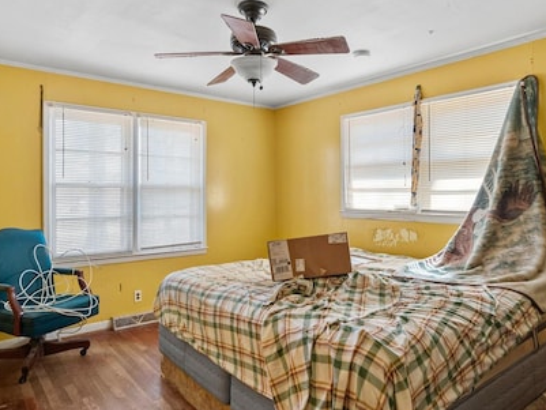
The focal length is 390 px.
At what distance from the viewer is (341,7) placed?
97.6 inches

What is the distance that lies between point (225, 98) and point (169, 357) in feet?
10.1

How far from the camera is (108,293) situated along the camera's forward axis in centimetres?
393

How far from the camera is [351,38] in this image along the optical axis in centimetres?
299

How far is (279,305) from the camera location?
204 cm

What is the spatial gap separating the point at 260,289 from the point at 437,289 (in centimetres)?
102

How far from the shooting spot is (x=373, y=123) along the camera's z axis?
160 inches

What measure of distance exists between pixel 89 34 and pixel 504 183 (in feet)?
10.6

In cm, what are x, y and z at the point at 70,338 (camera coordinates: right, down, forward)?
(-189, 124, 370)

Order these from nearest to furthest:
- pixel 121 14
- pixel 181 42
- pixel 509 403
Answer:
1. pixel 509 403
2. pixel 121 14
3. pixel 181 42

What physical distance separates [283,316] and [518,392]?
4.34 ft

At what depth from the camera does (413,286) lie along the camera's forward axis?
2385 mm

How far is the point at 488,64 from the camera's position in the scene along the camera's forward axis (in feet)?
10.4

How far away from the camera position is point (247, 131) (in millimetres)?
4983

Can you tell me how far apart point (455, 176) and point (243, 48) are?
212 centimetres

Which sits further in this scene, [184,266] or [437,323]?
[184,266]

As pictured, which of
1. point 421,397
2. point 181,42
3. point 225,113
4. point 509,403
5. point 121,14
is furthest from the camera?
point 225,113

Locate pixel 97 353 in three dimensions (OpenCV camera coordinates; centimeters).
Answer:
(-150, 126, 339)

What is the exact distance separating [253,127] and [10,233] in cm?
290

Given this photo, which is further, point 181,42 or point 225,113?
point 225,113

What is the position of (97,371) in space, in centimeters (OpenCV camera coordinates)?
(-135, 127, 305)

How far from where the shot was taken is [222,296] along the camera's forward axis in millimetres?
2288

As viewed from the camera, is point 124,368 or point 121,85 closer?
point 124,368
